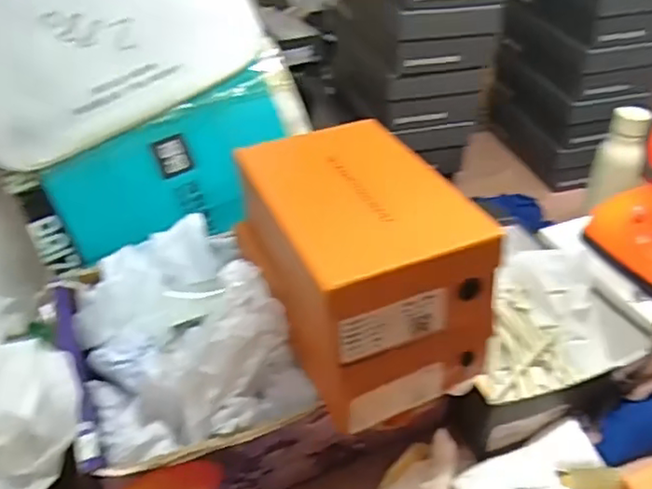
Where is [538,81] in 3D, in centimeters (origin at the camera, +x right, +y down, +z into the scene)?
(42.9, -32.9, 127.0)

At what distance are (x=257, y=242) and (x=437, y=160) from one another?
0.470m

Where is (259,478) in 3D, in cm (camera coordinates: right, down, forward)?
(-7.0, 24.7, 68.5)

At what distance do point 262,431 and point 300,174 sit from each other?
0.262 m

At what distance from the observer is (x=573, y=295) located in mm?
863

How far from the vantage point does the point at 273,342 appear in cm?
67.3

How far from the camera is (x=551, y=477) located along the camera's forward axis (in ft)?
2.291

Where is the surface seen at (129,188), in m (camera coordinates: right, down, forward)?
(-0.246, -0.070, 0.822)

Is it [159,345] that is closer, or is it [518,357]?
[159,345]

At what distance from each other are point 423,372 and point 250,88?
0.437 meters

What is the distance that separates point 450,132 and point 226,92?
1.350 ft

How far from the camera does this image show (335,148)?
0.718 metres

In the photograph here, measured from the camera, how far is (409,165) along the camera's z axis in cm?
66.4

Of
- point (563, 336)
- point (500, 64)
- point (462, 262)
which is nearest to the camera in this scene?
point (462, 262)

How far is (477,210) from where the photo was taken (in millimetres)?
578

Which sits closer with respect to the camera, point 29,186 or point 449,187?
point 449,187

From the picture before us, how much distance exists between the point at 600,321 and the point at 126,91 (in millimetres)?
675

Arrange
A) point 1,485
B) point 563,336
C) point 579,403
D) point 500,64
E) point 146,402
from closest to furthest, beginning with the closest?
1. point 1,485
2. point 146,402
3. point 579,403
4. point 563,336
5. point 500,64

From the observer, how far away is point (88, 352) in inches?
28.02

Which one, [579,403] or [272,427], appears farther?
[579,403]

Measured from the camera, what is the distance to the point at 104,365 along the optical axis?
69.2 centimetres

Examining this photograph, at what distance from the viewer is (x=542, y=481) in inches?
27.43

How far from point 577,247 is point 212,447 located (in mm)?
567
